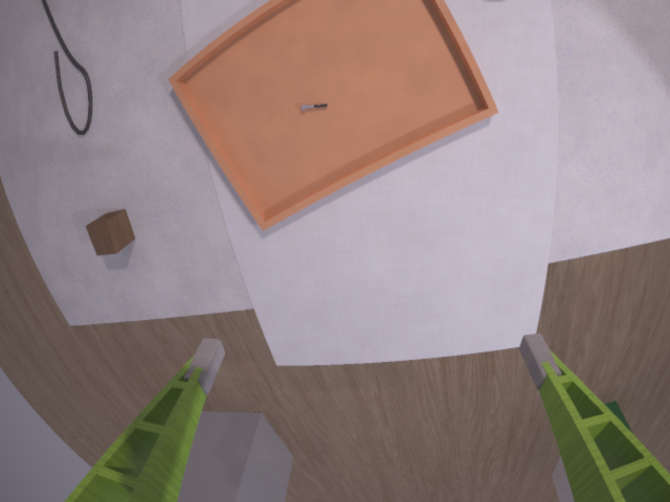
Which is nearer to us in this shot, the point at (406, 295) or the point at (191, 323)?

point at (406, 295)

What is the distance between the camera and the tray seen at (341, 63) in mm? Number only.

245

depth of the cube seen at (110, 232)
[mm] Number only.

315

Is the point at (376, 204) or the bolt seen at (312, 106) the nearer one?

bolt seen at (312, 106)

